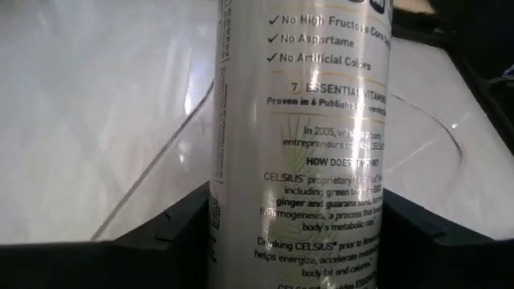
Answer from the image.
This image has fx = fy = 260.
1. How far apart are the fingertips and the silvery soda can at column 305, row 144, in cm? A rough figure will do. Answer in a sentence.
The separation between the fingertips and the silvery soda can at column 305, row 144 measures 5 centimetres.
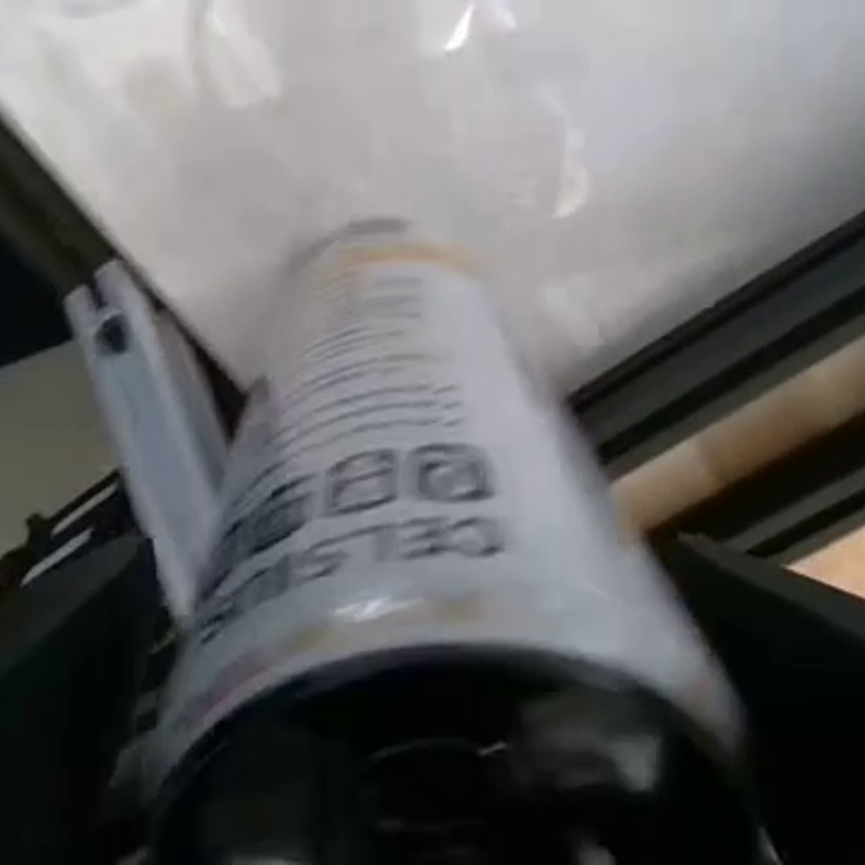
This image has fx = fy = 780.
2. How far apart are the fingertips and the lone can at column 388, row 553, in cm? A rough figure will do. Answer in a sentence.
The separation between the fingertips and the lone can at column 388, row 553 measures 4 centimetres.
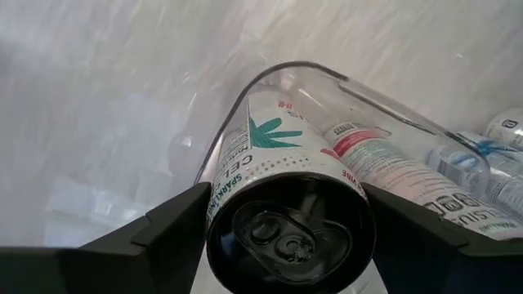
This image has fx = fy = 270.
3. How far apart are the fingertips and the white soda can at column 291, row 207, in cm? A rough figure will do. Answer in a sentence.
The separation between the fingertips and the white soda can at column 291, row 207 measures 3 centimetres.
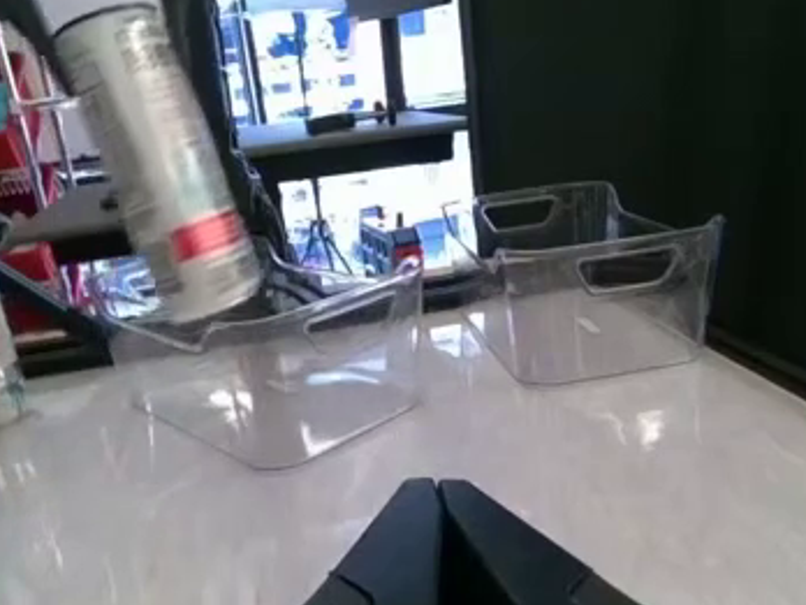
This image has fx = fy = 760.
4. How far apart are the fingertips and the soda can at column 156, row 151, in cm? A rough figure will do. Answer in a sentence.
The separation between the fingertips and the soda can at column 156, row 151 measures 32 centimetres.
